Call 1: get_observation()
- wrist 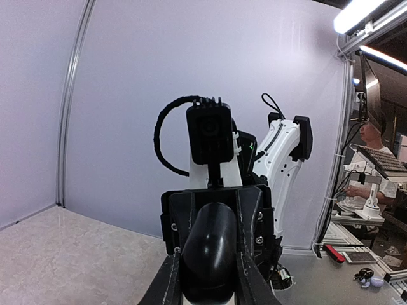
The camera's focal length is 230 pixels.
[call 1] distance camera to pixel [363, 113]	50.5 cm.
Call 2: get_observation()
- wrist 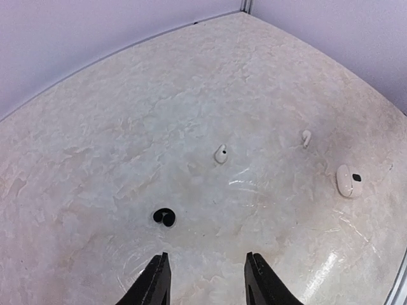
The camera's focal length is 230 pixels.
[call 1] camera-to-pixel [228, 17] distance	67.7 cm.
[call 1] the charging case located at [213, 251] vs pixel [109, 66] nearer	The charging case located at [213, 251].
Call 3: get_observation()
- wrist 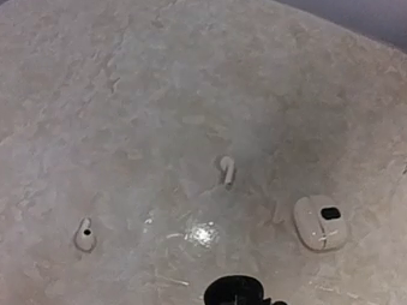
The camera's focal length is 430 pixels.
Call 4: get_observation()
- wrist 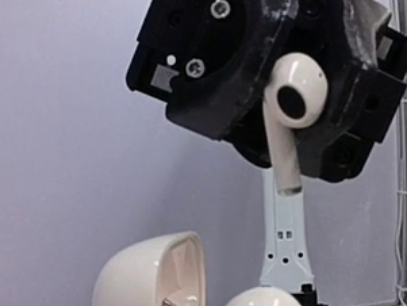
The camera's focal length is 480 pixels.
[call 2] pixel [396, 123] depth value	41.0 cm.
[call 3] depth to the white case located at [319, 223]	35.7 cm.
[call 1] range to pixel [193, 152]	18.3 cm.
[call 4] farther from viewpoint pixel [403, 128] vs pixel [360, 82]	Pixel [403, 128].
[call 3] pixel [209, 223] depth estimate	37.5 cm.
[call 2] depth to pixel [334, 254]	24.5 cm.
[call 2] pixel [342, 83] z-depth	46.7 cm.
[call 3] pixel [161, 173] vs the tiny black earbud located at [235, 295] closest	The tiny black earbud located at [235, 295].
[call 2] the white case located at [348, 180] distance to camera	28.6 cm.
